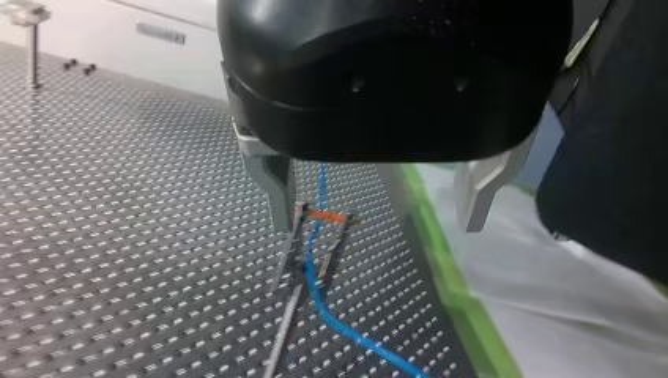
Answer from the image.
Depth-wise, of the point at (51, 85) and the point at (122, 274), the nearer is the point at (122, 274).
From the point at (122, 274) to the point at (637, 66) it is 31.9 inches.
The point at (503, 211) sits deeper in the scene than the point at (52, 151), by 12.3 inches.
The point at (52, 151) and the point at (503, 211) sit about 27.1 inches from each other.
Of the point at (637, 66) and the point at (46, 328), the one in front from the camera's view is the point at (46, 328).
